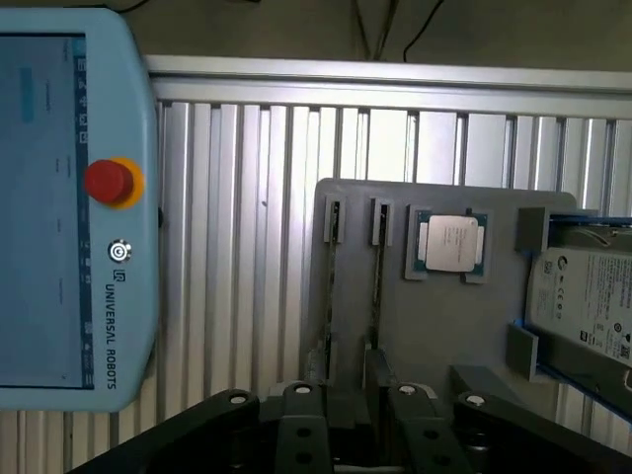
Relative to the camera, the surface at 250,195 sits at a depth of 31.8 centimetres.
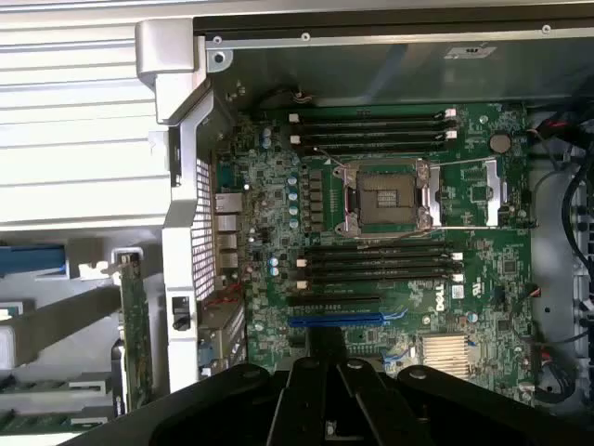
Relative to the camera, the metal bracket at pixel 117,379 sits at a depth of 30.0 centimetres.
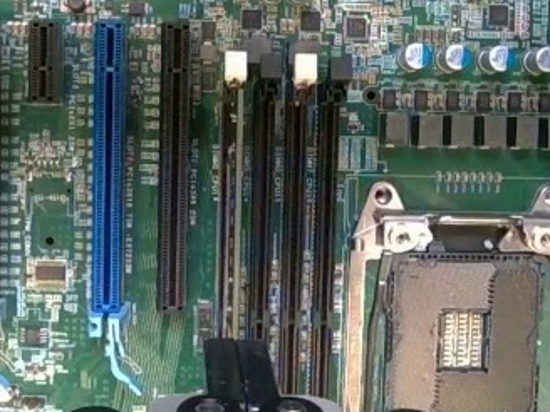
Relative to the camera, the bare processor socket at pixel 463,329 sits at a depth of 22.7 centimetres.
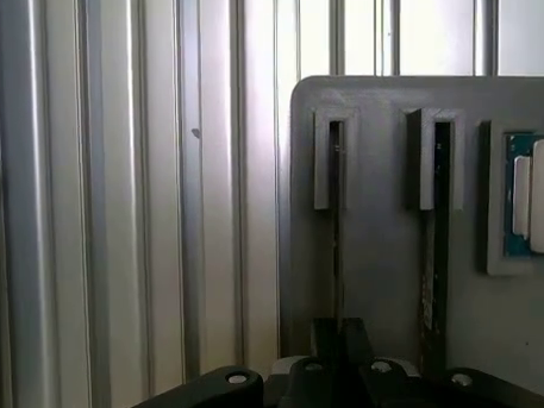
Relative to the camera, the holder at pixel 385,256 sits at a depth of 18.4 centimetres.
